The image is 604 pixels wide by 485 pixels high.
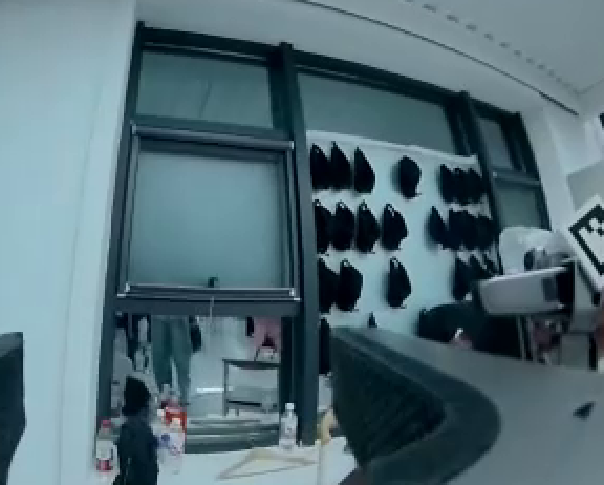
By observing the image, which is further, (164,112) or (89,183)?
(164,112)

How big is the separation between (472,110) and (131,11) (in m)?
2.759

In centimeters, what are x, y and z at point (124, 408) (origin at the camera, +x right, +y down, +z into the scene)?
(-84.7, 92.5, 143.9)

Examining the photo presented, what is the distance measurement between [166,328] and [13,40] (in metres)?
1.573

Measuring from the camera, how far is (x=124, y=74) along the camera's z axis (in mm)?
1092

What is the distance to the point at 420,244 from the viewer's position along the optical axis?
2.112 meters

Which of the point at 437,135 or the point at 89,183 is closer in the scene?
the point at 89,183

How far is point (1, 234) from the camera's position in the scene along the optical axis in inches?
30.19

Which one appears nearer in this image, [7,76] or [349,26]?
[7,76]

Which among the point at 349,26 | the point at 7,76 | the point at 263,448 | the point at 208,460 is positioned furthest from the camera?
the point at 349,26

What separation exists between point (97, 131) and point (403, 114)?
2.213 m

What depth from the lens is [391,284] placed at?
1942 millimetres

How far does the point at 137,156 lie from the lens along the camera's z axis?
132.8 centimetres

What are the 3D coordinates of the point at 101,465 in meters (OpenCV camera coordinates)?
(-0.638, 0.867, 0.919)

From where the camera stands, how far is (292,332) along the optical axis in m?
1.627

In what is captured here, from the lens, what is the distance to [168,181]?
1.416 meters

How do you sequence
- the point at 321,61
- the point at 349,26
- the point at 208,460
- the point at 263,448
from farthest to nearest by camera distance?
the point at 321,61 > the point at 349,26 > the point at 263,448 > the point at 208,460

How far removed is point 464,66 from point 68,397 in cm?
316.5

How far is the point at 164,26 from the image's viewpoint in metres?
1.457

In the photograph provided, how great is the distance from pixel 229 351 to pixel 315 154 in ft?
3.783

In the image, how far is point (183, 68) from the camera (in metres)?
1.621

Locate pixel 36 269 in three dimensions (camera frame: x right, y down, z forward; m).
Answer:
(-0.869, 0.137, 0.824)

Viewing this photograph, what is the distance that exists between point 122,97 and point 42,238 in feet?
2.365
